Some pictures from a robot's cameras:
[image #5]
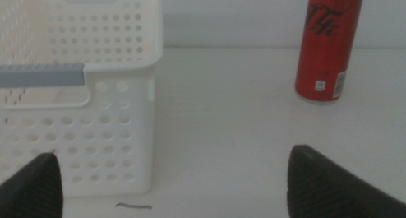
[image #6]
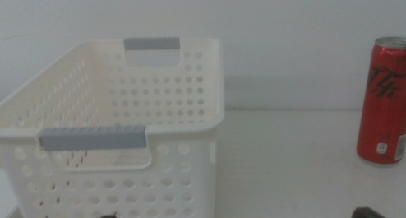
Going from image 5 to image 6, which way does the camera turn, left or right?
Left
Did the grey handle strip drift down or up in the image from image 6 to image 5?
Up
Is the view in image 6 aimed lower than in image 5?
No
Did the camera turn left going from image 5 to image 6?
Yes
